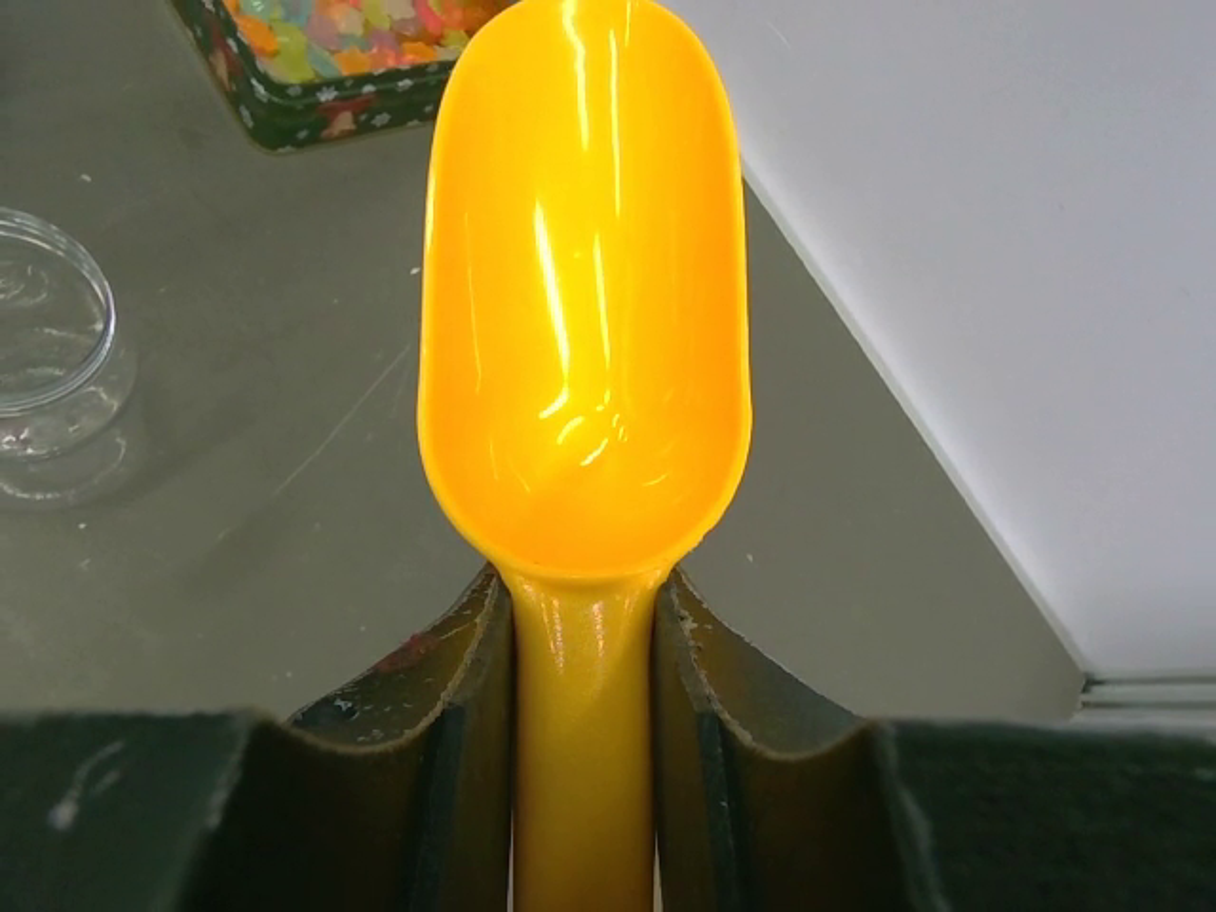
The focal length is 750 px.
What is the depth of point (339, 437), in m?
0.38
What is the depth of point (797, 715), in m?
0.07
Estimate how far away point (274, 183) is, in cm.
40.1
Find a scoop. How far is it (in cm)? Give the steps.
Position in the image: (584, 399)
Edge pixels: (422, 456), (745, 456)
Span in pixels = 745 - 422 = 323 px
Real span ≈ 5.5 cm
Distance = focal length * real span / span in pixels = 750 * 5.5 / 323 = 12.8 cm
